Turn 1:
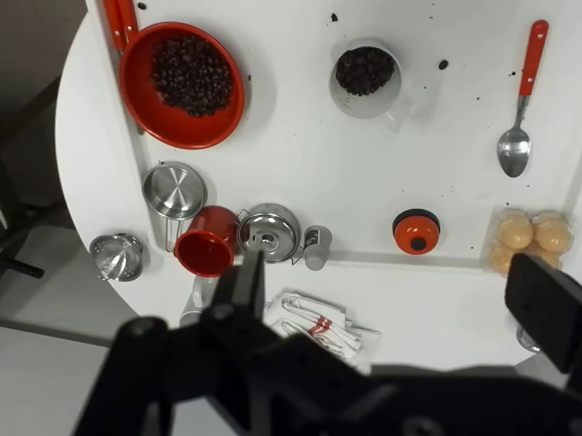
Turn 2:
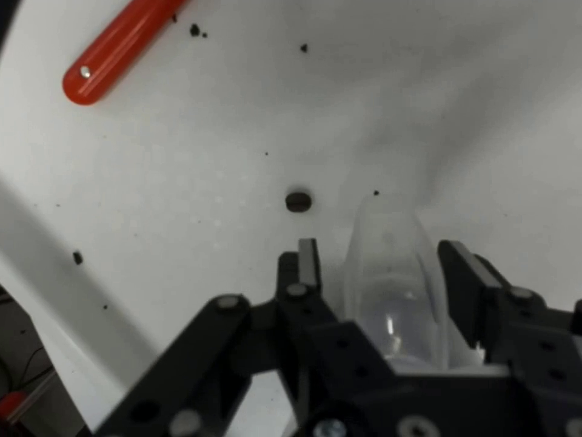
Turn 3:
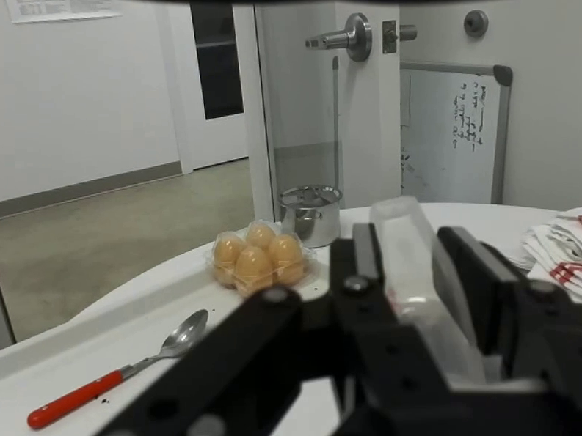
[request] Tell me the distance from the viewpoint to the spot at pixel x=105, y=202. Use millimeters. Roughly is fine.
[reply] 3638
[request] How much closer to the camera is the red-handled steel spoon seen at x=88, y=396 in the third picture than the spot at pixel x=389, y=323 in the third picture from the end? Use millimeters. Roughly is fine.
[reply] 303
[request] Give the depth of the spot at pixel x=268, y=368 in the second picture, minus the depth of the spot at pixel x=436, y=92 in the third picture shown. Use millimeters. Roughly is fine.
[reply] -1114
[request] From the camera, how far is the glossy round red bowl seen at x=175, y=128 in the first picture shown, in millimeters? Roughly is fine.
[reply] 665
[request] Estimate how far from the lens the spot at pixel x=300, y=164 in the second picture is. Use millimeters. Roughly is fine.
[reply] 200
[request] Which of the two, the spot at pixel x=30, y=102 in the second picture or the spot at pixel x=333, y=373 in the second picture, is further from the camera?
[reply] spot at pixel x=30, y=102 in the second picture
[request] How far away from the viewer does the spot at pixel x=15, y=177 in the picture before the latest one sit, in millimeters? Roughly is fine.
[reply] 221
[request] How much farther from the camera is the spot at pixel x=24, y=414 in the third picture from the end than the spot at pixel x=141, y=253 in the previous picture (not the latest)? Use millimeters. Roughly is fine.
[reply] 984
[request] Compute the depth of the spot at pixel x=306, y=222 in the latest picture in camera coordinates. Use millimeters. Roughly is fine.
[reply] 761
